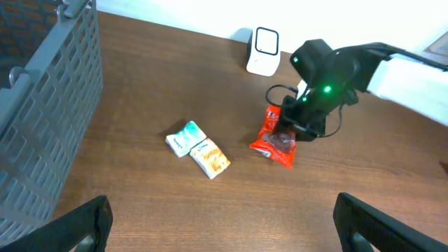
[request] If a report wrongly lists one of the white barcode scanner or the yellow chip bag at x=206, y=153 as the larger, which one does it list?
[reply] the yellow chip bag
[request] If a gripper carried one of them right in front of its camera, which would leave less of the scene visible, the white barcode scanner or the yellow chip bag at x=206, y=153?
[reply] the white barcode scanner
